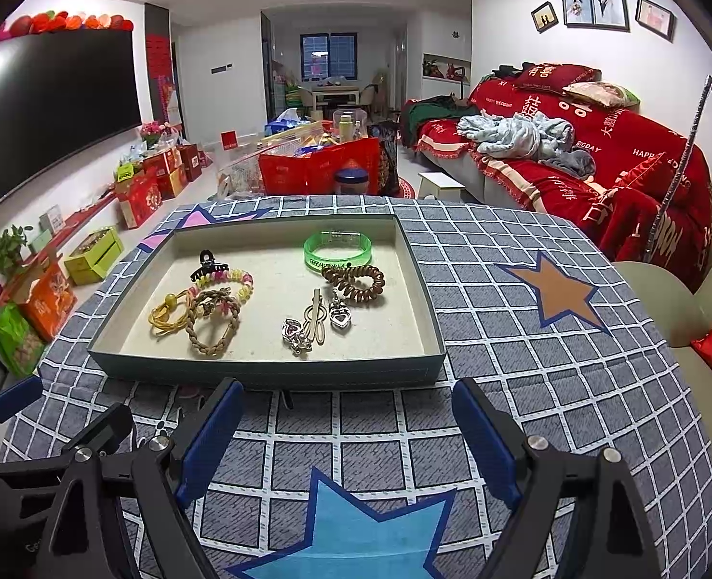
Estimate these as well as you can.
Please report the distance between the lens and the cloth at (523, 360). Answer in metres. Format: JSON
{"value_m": 0.218}
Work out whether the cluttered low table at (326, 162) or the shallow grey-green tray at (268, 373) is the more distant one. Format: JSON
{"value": "cluttered low table"}
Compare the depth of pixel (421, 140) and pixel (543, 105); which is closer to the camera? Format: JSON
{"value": "pixel (543, 105)"}
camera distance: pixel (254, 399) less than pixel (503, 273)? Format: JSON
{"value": true}
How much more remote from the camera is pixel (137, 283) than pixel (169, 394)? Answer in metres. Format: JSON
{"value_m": 0.069}
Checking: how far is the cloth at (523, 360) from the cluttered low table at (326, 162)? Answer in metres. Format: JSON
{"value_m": 0.680}
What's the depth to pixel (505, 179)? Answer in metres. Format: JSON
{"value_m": 1.181}
